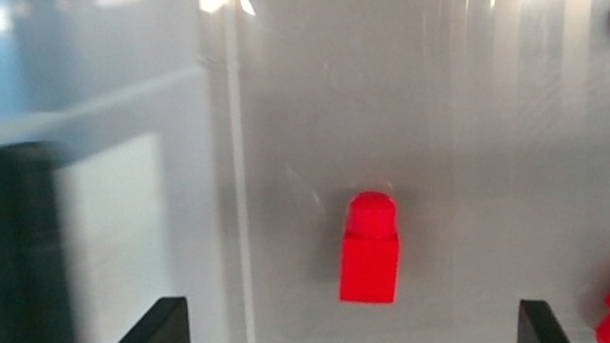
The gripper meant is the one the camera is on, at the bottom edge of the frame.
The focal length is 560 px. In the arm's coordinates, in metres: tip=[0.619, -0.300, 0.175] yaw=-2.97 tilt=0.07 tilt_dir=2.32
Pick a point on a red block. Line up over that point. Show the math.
Red block: pixel (371, 250)
Spot straight below the gripper: (359, 182)
Error right in the image ≈ 0.005 m
Error up in the image ≈ -0.027 m
Image right, in the arm's axes = (cos(yaw), sin(yaw)) = (cos(-2.97), sin(-2.97)) = (-0.985, -0.171)
Image up, in the arm's axes = (-sin(yaw), cos(yaw)) = (0.171, -0.985)
Move = error right · image right + error up · image up = 0.005 · (-0.985, -0.171) + (-0.027) · (0.171, -0.985) = (-0.010, 0.026) m
New position = tip + move = (0.619, -0.300) + (-0.010, 0.026) = (0.609, -0.274) m
Length of the move = √((-0.010)² + 0.026²) = 0.028 m
Lined up already (within 0.02 m)? 0.028 ≥ 0.02, so no
